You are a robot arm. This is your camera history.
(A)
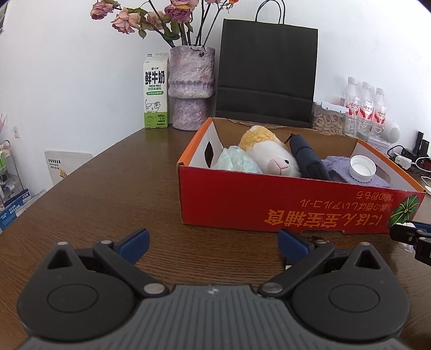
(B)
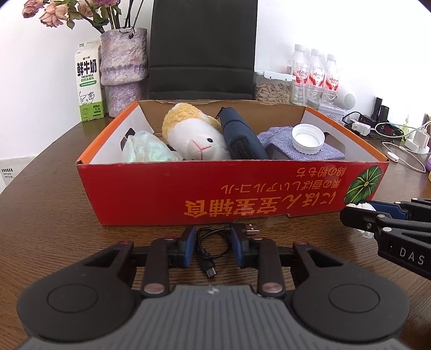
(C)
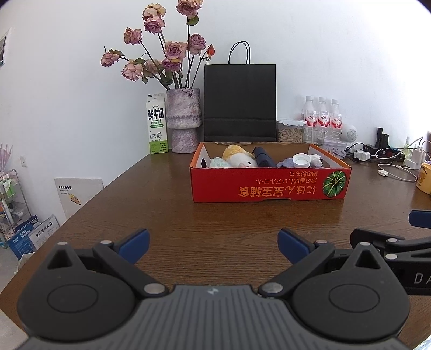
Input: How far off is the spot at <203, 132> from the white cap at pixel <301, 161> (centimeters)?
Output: 44.4 cm
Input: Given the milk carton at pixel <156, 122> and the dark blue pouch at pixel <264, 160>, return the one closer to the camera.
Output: the dark blue pouch
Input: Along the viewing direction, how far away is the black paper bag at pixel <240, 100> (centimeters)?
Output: 65.3 cm
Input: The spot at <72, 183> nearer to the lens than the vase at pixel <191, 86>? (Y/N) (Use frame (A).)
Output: Y
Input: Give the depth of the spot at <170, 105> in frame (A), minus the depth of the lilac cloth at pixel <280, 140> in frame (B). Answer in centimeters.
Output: 33.5 cm
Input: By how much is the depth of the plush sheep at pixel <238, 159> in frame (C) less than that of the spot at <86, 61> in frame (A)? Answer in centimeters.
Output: 15.8 cm
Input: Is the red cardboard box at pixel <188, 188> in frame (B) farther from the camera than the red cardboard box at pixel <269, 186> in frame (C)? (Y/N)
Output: N
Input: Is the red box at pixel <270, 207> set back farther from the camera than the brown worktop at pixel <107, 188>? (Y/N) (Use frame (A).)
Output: N
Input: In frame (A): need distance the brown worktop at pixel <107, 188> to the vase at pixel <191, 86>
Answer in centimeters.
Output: 34.8 cm
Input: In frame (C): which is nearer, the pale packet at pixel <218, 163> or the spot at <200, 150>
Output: the pale packet at pixel <218, 163>
